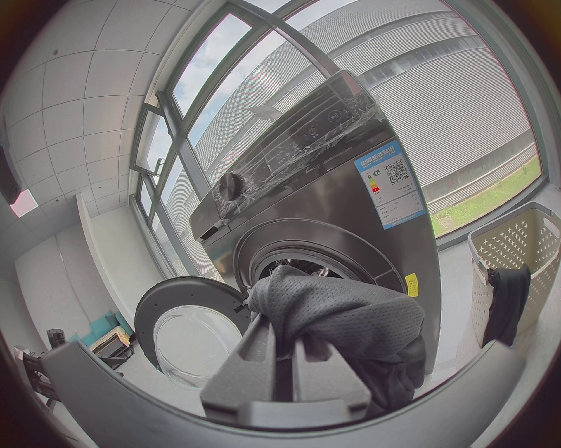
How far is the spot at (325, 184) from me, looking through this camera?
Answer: about 219 mm
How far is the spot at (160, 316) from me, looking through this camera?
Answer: about 337 mm
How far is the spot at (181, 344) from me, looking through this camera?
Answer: about 315 mm
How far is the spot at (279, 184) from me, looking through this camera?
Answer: about 252 mm
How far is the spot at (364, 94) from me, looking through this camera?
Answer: about 143 mm
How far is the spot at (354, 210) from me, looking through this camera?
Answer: about 212 mm
